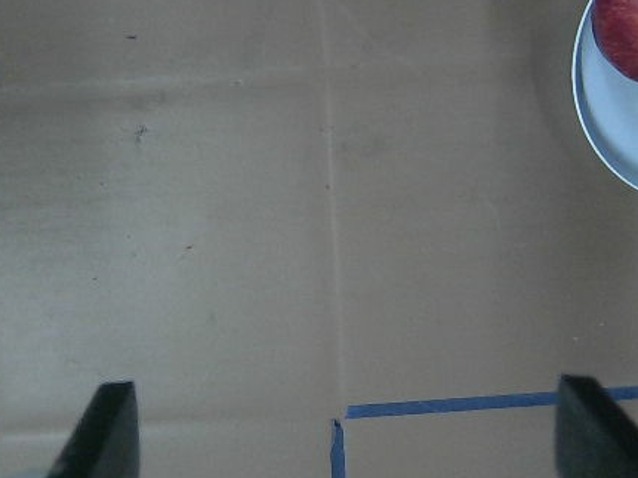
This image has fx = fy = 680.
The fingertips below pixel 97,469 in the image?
No.
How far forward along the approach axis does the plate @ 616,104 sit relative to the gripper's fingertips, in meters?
Approximately 0.28 m.
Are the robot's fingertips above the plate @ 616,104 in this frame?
No.
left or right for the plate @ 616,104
Right.
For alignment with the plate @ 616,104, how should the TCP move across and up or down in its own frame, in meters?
Right 0.19 m and up 0.06 m.
